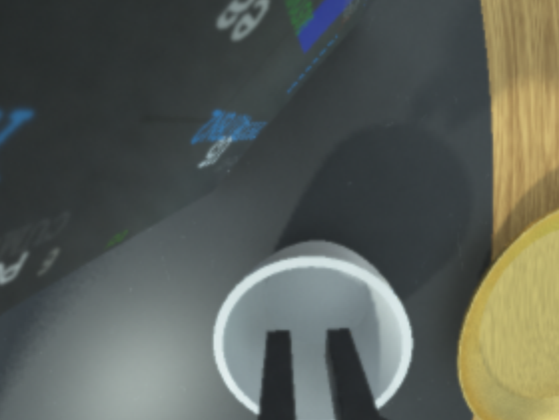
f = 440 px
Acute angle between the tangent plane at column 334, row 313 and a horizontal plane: 0°
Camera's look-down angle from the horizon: 78°
